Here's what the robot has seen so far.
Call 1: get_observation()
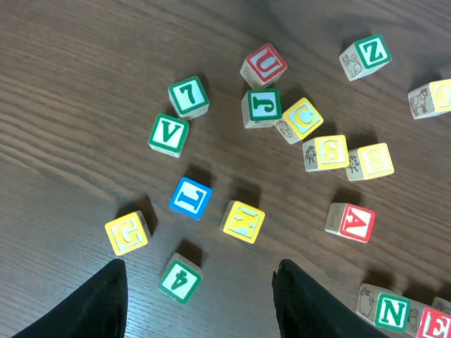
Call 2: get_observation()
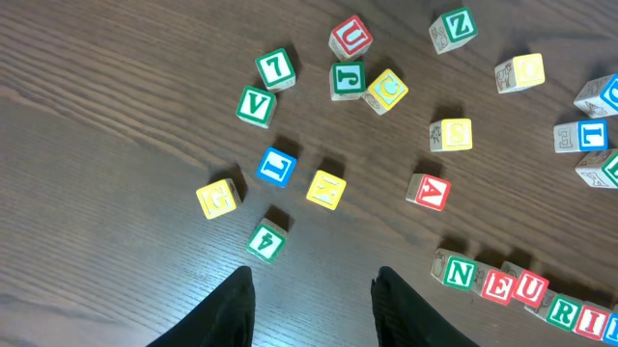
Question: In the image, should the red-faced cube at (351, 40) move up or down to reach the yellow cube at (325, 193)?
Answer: down

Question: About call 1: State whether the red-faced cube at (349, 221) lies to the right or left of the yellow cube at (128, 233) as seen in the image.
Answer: right

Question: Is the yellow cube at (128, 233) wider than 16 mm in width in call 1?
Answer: yes

